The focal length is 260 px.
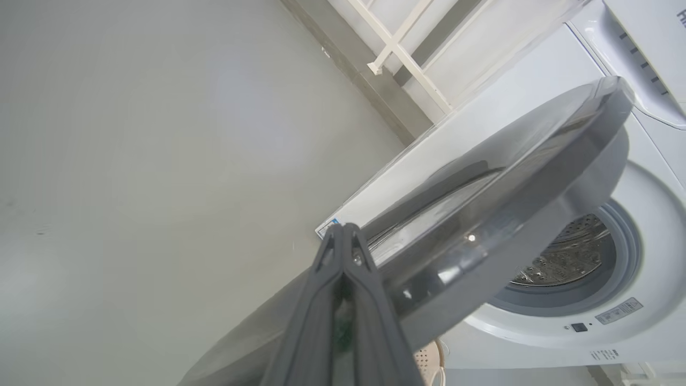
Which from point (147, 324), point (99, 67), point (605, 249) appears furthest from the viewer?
point (99, 67)

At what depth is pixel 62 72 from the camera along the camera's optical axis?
60.7cm

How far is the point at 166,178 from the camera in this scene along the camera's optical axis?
666 mm

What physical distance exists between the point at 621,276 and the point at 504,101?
35.0cm

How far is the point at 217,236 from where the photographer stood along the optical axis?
68.5 centimetres

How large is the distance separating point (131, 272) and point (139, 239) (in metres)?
0.07

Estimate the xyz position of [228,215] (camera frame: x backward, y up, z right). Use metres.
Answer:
(-0.727, -0.027, -0.329)

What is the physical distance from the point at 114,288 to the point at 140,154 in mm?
337

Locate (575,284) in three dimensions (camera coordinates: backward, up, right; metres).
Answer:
(-0.461, -0.143, 0.419)

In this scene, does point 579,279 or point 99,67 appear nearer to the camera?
point 579,279

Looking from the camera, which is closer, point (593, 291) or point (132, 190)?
point (593, 291)

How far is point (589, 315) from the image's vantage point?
1.474 ft

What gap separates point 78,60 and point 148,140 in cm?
28.5

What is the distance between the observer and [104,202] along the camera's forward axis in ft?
1.84

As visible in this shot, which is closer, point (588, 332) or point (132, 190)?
point (588, 332)

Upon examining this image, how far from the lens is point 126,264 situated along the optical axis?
54.1 cm

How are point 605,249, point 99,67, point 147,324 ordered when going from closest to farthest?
point 605,249 → point 147,324 → point 99,67

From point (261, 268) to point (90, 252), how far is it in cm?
36.8

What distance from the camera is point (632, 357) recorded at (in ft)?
1.38

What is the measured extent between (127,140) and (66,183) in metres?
0.17

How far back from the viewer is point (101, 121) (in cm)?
62.1

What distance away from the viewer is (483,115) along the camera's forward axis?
1.214ft

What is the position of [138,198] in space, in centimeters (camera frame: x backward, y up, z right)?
(-60.7, 2.0, -49.7)
